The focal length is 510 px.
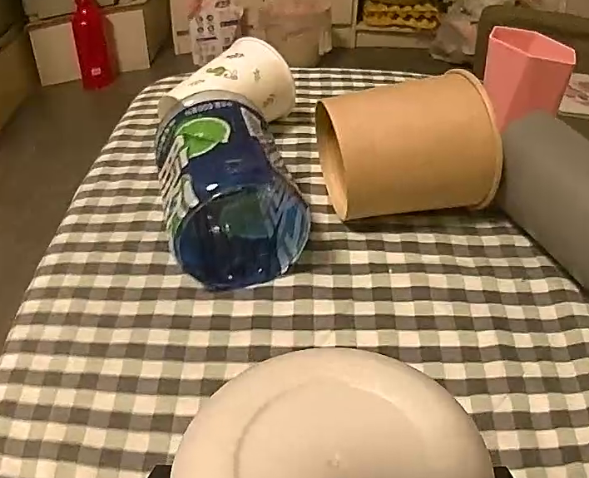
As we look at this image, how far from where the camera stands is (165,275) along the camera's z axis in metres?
0.273

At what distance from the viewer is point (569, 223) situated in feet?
0.812

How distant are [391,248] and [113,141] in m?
0.242

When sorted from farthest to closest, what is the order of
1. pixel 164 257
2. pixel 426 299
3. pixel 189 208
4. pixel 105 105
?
pixel 105 105 > pixel 164 257 > pixel 426 299 > pixel 189 208

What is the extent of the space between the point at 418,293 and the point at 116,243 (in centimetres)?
17.6

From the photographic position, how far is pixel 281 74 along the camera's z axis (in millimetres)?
359

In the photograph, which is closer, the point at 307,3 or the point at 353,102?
the point at 353,102

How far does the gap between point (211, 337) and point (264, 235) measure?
5.5 cm

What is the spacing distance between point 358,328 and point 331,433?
0.498ft

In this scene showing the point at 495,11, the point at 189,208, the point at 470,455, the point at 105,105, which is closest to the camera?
the point at 470,455

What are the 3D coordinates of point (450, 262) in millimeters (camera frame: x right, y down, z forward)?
(87, 11, 278)

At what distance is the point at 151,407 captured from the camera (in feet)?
0.689

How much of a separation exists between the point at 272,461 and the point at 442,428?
0.112 ft

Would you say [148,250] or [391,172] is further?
[148,250]

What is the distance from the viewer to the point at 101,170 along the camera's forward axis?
1.177 feet

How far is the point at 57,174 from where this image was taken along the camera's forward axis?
1326 millimetres

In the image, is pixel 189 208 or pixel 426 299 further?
pixel 426 299

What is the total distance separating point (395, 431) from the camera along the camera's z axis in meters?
0.092

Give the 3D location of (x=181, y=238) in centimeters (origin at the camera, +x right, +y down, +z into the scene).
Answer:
(-5.1, -0.1, 23.1)

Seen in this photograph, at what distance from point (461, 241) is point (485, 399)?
4.31 inches

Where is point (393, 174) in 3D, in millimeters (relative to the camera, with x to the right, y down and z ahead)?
(52, -35, 267)

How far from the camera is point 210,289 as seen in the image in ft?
0.861

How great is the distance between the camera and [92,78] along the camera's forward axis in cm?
175.1
